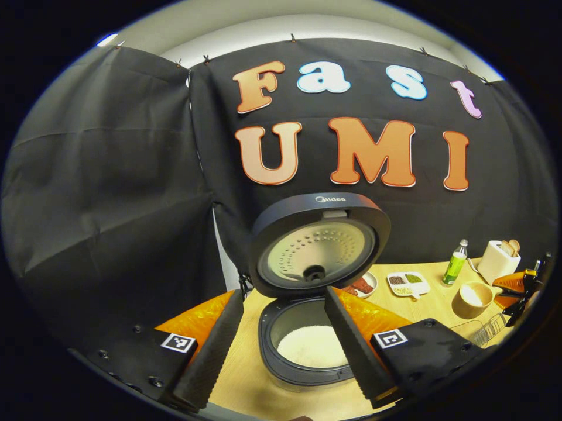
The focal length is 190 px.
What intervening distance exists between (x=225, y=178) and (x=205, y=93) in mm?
612

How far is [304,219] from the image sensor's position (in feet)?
0.748

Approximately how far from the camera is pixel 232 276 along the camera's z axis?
3.818 ft

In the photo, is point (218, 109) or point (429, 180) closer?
point (429, 180)

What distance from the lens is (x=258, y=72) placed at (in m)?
0.693

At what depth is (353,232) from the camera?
0.902ft

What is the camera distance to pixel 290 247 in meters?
0.283

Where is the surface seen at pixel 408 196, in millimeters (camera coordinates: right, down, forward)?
(525, -65, 642)

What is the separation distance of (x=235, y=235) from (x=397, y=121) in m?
1.074

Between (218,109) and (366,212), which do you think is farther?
(218,109)

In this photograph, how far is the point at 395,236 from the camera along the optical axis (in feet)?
2.324

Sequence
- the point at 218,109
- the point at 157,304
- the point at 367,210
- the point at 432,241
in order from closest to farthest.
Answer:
the point at 367,210 → the point at 157,304 → the point at 432,241 → the point at 218,109

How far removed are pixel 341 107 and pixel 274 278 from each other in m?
0.751

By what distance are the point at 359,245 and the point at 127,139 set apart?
2.728ft

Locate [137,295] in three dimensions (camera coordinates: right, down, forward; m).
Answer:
(-0.539, 0.365, 0.479)

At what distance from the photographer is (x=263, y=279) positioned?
318mm

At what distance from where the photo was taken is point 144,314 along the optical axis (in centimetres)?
48.4

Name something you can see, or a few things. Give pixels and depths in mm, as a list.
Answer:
- open rice cooker (312, 345): 299 mm
